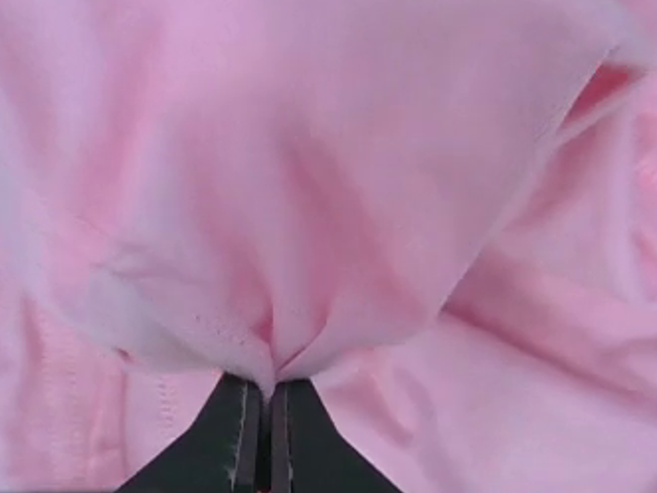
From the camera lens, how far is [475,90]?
15.9 cm

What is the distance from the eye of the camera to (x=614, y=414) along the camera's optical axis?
20.7cm

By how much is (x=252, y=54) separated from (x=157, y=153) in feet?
0.10

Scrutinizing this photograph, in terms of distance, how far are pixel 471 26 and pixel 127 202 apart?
84mm

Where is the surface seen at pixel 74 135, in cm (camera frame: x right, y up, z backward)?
(-5.9, 2.6, -17.9)

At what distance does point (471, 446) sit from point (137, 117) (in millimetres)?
123

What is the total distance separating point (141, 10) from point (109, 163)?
0.04m

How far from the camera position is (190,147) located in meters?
0.17

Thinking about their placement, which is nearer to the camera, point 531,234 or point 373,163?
point 373,163

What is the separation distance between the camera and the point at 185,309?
16.9 cm

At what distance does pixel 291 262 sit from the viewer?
0.17 metres

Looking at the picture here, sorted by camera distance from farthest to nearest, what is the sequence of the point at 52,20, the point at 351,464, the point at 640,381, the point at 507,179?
the point at 640,381, the point at 52,20, the point at 507,179, the point at 351,464

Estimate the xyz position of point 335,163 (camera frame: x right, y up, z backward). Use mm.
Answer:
(1, 18, -171)

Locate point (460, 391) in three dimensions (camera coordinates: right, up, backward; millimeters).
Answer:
(35, -39, -209)

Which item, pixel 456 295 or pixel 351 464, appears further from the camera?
pixel 456 295

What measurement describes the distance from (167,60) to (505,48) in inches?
2.97

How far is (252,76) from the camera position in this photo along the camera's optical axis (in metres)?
0.17

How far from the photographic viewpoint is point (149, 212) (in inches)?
6.89

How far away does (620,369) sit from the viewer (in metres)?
0.21

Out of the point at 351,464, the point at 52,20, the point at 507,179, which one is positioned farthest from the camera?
the point at 52,20

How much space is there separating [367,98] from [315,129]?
1.3 cm

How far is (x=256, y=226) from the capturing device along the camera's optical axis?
17.0cm

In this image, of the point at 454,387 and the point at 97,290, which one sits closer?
the point at 97,290
